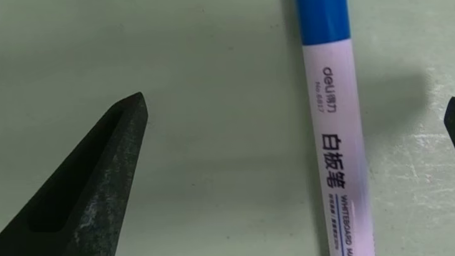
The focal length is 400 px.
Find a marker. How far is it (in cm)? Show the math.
Pixel: (335, 112)
Edge pixels: (312, 122), (360, 117)
Apparent size = sqrt((360 - 312)**2 + (122 - 117)**2) = 48 px
Actual size ~ 1.5 cm
Depth = focal length * actual size / apparent size = 400 * 1.5 / 48 = 12.5 cm
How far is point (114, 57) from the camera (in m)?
0.14
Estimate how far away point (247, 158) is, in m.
0.15
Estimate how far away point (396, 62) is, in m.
0.14
